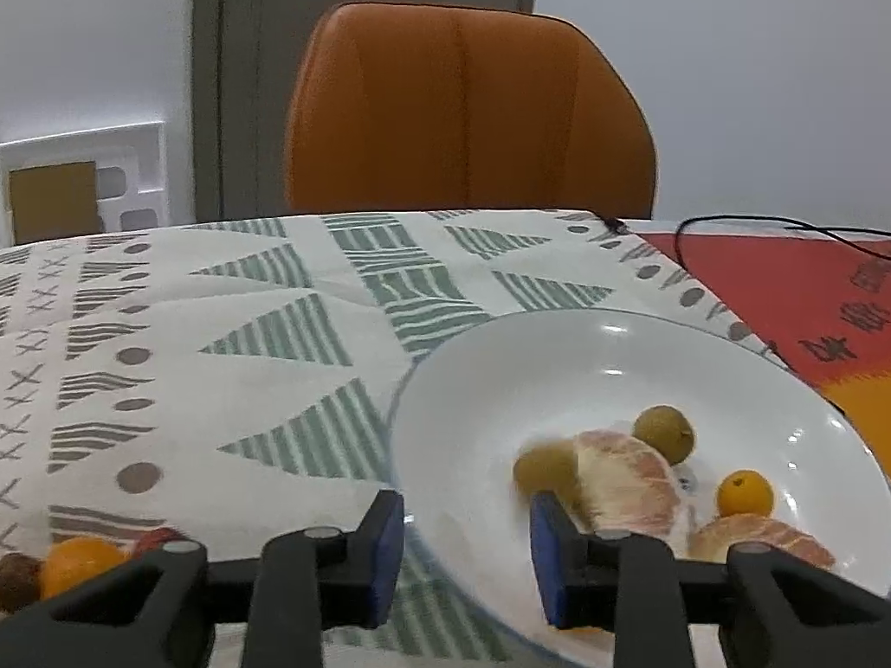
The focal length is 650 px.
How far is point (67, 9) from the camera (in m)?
1.169
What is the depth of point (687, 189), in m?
1.182
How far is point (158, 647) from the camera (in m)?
0.063
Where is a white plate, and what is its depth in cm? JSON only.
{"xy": [650, 330], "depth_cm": 31.9}
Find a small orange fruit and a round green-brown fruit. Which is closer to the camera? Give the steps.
Small orange fruit: at (745, 494), depth ≈ 23.8 cm
Round green-brown fruit: at (663, 433), depth ≈ 26.6 cm
Comparison: 23.8 < 26.6
Closer to the camera: small orange fruit
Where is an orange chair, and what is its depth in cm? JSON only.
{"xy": [468, 113], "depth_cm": 76.4}
